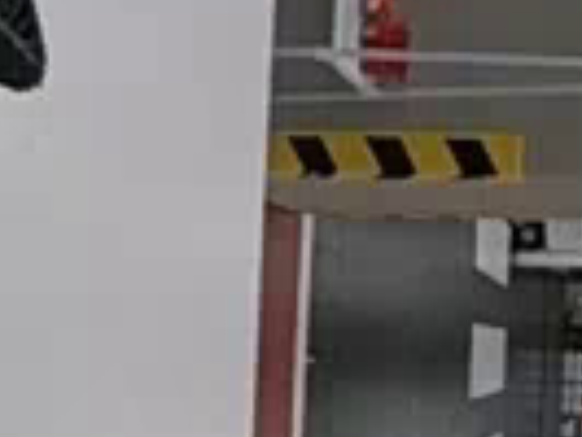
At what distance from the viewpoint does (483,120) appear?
216.7 centimetres

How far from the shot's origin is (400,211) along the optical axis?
2.864m

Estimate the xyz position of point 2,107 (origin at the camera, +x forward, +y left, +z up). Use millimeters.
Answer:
(383, 107, 41)

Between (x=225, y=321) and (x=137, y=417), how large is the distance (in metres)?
0.109

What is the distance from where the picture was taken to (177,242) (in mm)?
517

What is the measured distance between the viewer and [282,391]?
299.8 centimetres

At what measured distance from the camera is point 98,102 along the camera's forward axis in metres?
0.446

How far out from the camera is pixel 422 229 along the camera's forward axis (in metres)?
4.971

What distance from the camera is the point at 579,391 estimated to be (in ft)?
32.458

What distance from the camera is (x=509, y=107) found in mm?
2150

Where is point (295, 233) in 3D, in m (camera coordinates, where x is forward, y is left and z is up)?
(3.129, -0.026, -0.055)

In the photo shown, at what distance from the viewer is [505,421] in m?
8.432

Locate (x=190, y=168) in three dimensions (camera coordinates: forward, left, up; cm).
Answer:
(53.2, 5.2, 2.6)

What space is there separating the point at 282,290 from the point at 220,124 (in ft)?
8.059

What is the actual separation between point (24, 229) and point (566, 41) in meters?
1.924
